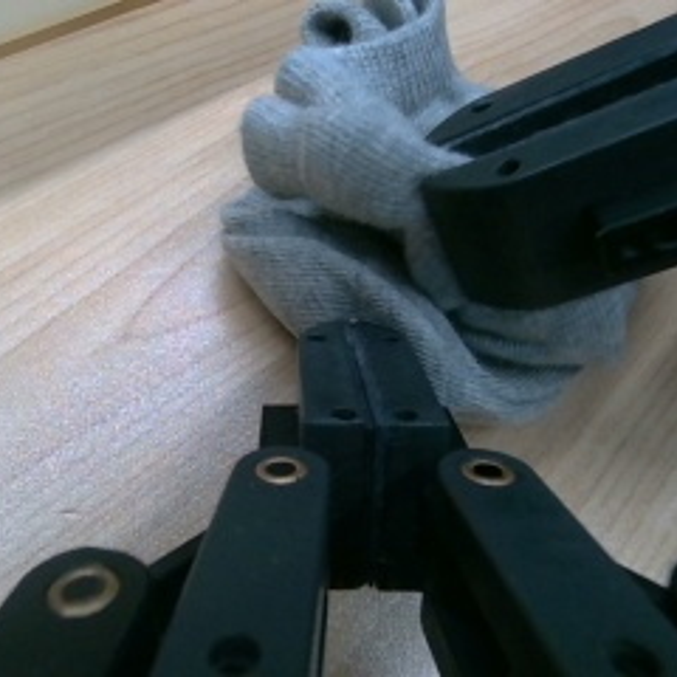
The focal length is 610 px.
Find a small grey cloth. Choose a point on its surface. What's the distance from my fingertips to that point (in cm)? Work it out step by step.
Where the fingertips would meet: at (340, 379), depth ≈ 11.4 cm
Small grey cloth: at (325, 235), depth ≈ 9.7 cm
Ahead = object depth - fingertip depth = 9.7 - 11.4 = -1.7 cm
Right of the fingertips ≈ -0.4 cm
Down from the fingertips ≈ -2.4 cm
Distance = sqrt(ahead^2 + right^2 + down^2) = sqrt((-1.7)^2 + (-0.4)^2 + (-2.4)^2) = 3.0 cm
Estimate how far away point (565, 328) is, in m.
0.102
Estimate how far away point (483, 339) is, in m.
0.104
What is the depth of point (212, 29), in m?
0.170
